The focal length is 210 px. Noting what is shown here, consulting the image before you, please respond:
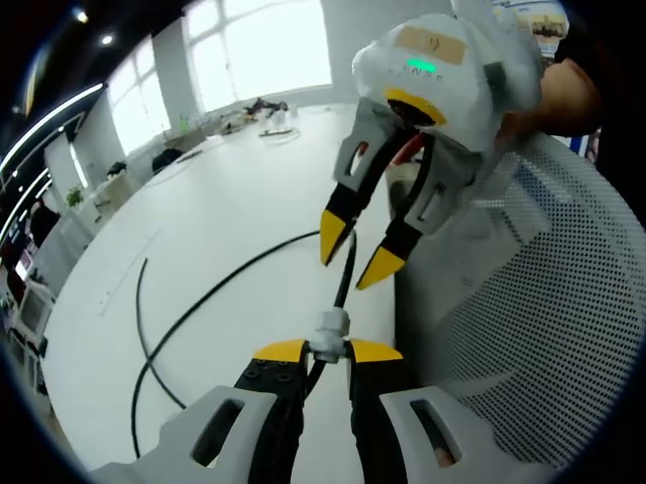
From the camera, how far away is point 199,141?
187.7 centimetres

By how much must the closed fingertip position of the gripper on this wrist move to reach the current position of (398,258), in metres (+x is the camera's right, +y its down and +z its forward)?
(0.042, -0.049, 0.016)

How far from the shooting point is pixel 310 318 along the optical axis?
25.0 cm

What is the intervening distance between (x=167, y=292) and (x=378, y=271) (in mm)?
361

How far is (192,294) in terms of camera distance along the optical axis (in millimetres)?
290

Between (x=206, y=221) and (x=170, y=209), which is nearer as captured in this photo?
(x=206, y=221)

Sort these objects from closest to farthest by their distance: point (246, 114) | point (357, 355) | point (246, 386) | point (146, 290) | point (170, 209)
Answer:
point (246, 386), point (357, 355), point (146, 290), point (170, 209), point (246, 114)

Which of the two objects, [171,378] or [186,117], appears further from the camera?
[186,117]

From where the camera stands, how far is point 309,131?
86.9 cm

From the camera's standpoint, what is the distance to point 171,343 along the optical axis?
8.93 inches

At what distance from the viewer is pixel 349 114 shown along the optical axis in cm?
110.2

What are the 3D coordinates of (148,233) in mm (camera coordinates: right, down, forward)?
(-502, -30, 448)

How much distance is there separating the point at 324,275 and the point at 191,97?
2867mm

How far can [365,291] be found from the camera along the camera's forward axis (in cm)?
26.8

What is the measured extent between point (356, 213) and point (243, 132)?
1.293m

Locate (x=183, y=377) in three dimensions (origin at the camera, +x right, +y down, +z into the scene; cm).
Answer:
(-18.8, 17.5, 19.1)

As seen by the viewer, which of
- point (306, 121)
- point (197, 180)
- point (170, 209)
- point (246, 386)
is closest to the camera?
point (246, 386)

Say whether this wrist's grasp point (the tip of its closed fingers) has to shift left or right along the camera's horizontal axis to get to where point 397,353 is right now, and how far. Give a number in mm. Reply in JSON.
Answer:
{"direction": "right", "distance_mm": 29}

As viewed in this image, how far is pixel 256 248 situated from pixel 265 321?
0.139m

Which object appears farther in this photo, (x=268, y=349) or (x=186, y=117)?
(x=186, y=117)

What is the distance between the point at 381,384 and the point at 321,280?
0.747 ft

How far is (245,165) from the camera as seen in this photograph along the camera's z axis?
2.135ft

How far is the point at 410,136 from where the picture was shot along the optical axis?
4.66 inches

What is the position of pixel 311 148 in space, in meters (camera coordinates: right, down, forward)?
(-0.053, -0.326, 0.678)

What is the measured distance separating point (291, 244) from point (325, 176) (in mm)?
237

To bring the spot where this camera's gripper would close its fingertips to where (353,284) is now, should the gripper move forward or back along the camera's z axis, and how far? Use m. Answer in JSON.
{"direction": "forward", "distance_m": 0.162}

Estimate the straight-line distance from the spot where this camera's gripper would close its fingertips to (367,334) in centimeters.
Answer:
12.7
